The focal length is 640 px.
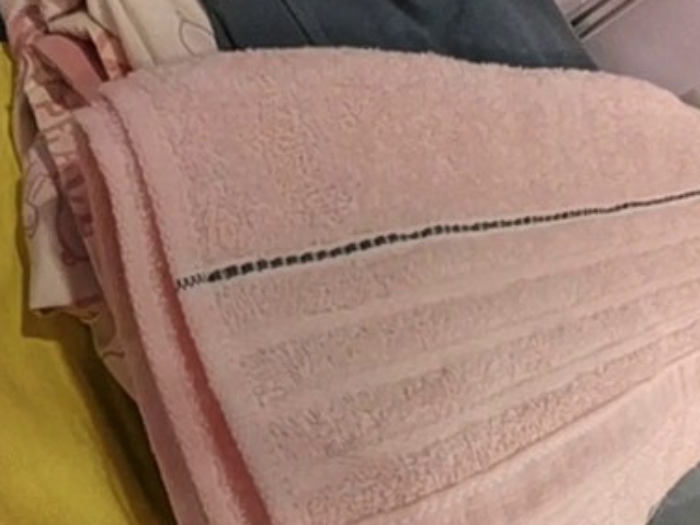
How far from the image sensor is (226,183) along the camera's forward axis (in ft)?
0.43

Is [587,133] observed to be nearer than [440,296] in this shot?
No

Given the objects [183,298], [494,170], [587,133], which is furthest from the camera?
[587,133]

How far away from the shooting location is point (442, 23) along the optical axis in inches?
8.77

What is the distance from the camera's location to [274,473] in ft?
0.37

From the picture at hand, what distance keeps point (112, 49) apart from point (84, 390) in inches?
3.63

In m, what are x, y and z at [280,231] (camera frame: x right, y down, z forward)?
(-0.015, -0.006, 0.133)

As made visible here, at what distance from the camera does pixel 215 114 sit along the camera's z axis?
5.27 inches

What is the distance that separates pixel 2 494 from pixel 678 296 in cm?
21.1

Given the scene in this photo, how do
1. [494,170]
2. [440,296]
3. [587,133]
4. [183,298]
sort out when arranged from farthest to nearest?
1. [587,133]
2. [494,170]
3. [440,296]
4. [183,298]

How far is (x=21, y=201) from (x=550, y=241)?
0.504ft

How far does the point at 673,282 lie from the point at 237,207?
15.2 cm

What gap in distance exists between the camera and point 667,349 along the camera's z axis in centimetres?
18.3

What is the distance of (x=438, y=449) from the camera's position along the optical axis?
0.410 feet

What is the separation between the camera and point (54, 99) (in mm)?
162

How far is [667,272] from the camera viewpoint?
0.654 ft

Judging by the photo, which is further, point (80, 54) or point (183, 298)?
point (80, 54)

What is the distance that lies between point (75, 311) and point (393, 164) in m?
0.09

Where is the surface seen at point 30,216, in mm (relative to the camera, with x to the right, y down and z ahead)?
(-85, -13, 154)

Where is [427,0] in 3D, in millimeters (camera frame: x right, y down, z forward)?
(28, -96, 219)

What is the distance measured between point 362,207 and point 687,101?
490 mm

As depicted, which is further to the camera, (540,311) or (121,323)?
(540,311)

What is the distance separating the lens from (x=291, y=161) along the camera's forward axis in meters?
0.14
